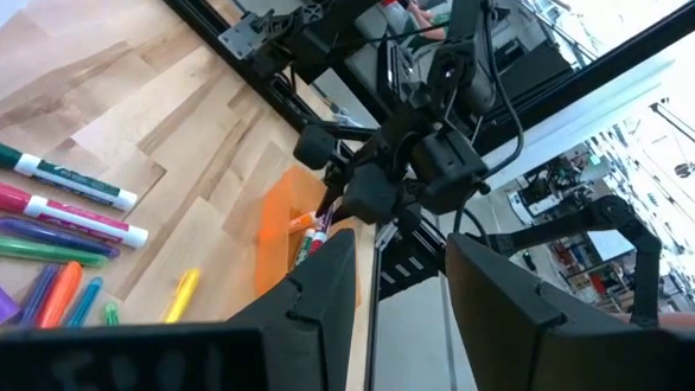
Query: Camera view: the pink marker at (10,199) left or right of the gripper?
Result: left
Query: What is the depth gap between the gripper fingertips and the pink marker at (10,199), along the approach direction only?
Result: ~0.172 m
Query: To line the tool tip up with the blue marker at (84,302), do you move up or down in the image?
Result: down
Query: What's the approach distance from the fingertips to the orange bin at (279,249)?
Result: ~0.312 m
Query: What direction, left or right, puts the gripper in line with the blue marker at (84,302)?
Result: left
Query: Tell me the sideways offset of the teal marker at (7,159) relative to the end effector.
Result: left: 0.304 m
Query: How far away from the fingertips is the purple marker at (18,226)?
Result: ~0.330 m
